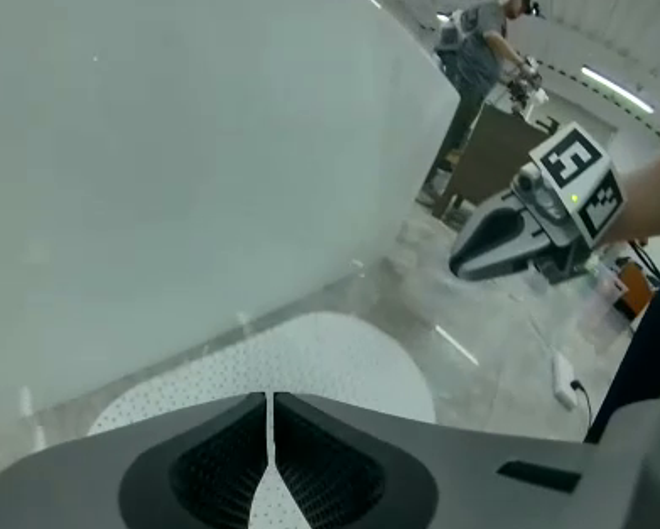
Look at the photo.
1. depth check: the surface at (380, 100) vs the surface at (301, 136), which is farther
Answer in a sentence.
In terms of distance to the camera, between the surface at (380, 100) and the surface at (301, 136) the larger belongs to the surface at (380, 100).
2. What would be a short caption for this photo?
Gripper's view of a workspace with another gripper
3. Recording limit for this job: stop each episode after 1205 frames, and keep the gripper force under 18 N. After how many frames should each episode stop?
1205 frames
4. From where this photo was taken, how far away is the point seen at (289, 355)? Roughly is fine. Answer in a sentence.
The camera depth at the point seen at (289, 355) is 0.49 m.
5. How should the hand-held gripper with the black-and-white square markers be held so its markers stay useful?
Keep fingers off the markers
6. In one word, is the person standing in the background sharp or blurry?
Blurry
